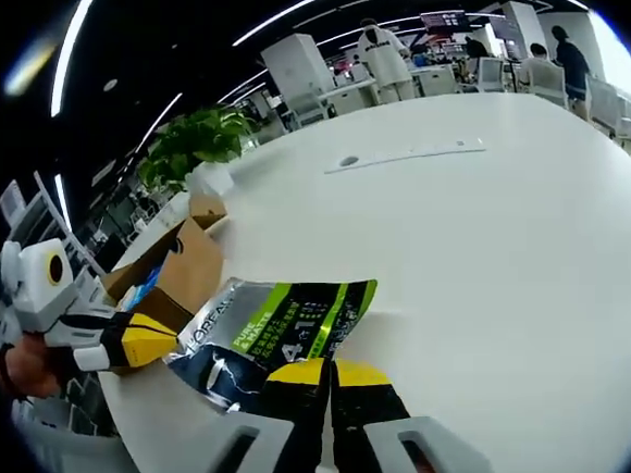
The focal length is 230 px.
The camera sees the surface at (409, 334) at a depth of 14.1 cm.
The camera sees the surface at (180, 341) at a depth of 15.0 cm.
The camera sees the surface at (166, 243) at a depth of 31.3 cm.
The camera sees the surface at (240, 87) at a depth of 493.5 cm.
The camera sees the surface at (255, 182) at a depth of 60.8 cm.
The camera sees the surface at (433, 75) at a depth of 201.6 cm.
